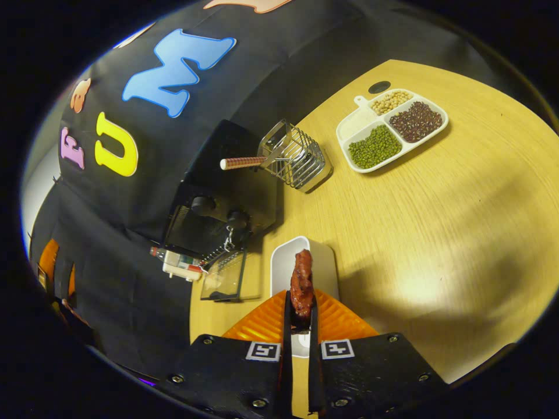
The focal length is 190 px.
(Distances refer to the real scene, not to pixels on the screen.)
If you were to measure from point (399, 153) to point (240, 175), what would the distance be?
0.252m

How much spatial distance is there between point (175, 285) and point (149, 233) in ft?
1.509

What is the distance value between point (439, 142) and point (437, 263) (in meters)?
0.152

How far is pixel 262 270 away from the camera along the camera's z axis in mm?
338

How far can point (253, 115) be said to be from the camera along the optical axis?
471 mm

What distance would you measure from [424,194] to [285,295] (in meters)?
0.169

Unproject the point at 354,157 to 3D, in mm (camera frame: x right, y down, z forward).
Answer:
(103, -82, 233)

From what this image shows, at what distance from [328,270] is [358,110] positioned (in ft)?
0.929

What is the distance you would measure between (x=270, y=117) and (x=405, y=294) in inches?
21.38

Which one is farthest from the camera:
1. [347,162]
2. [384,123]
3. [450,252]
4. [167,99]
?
[167,99]

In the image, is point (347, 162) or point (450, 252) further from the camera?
point (347, 162)

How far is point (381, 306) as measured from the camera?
137 millimetres

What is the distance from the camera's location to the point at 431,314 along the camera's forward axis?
9.2 cm

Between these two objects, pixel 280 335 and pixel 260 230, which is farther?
pixel 260 230

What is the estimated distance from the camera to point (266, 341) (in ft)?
0.226

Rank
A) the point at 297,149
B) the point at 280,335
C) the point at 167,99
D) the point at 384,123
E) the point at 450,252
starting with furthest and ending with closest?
the point at 167,99 > the point at 297,149 > the point at 384,123 > the point at 450,252 > the point at 280,335

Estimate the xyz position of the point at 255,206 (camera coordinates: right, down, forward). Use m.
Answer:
(-0.041, -0.006, 0.314)

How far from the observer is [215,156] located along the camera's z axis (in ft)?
0.989

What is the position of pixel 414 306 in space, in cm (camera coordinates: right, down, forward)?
(11.7, 9.8, 11.0)

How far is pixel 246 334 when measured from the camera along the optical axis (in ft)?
0.246

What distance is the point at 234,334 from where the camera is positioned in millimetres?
74

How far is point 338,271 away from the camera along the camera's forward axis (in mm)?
200

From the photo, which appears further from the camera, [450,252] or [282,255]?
[282,255]
